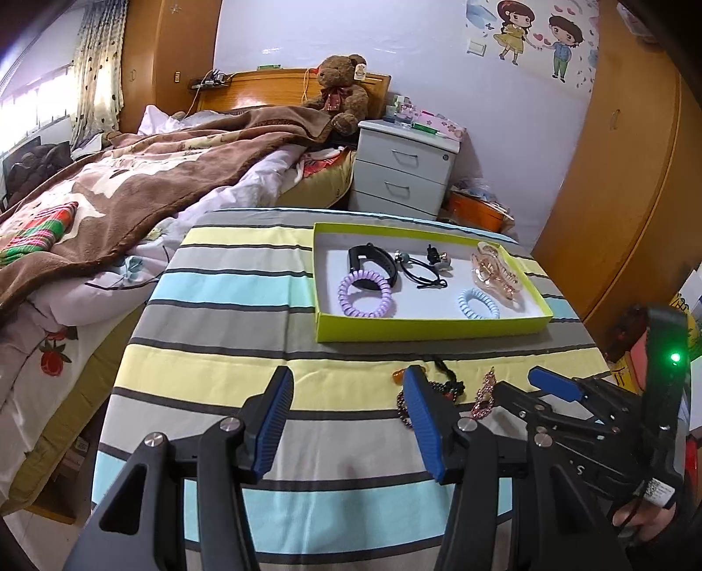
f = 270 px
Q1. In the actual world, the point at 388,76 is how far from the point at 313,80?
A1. 44 centimetres

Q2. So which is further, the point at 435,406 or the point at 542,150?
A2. the point at 542,150

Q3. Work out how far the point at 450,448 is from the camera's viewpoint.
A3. 7 centimetres

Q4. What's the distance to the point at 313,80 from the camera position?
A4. 115 centimetres

